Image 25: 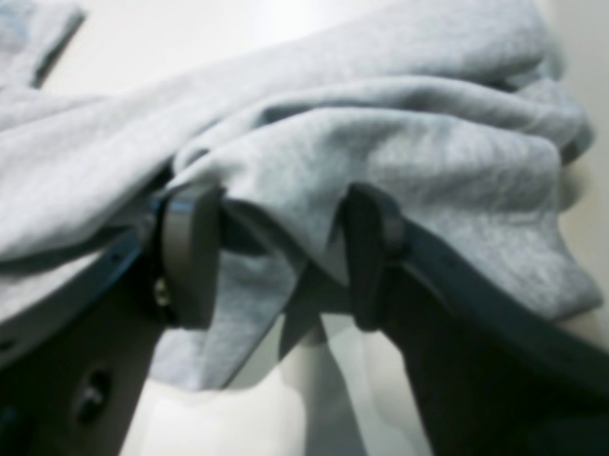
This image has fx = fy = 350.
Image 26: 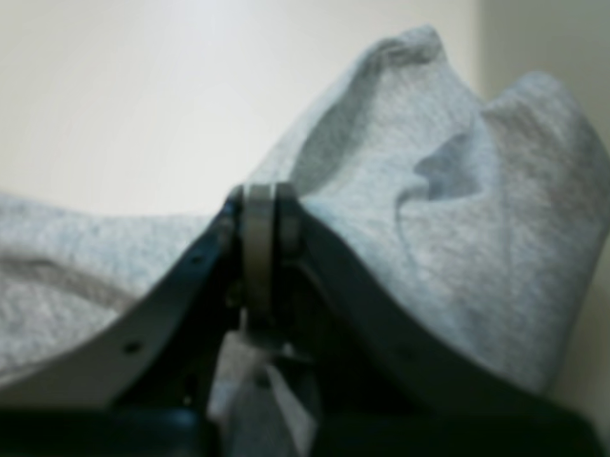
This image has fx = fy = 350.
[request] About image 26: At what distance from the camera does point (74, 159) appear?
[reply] 6.1 in
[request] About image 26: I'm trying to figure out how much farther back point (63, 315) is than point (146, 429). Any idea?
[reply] 3.2 in
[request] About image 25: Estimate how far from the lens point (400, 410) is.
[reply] 5.2 in
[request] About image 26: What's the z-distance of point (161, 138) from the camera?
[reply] 6.5 in
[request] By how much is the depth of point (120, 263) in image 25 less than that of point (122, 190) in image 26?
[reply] 3.1 in
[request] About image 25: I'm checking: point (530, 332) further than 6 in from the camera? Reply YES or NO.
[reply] NO
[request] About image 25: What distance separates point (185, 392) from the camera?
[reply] 5.7 in
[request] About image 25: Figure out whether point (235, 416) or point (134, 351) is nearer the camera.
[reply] point (134, 351)
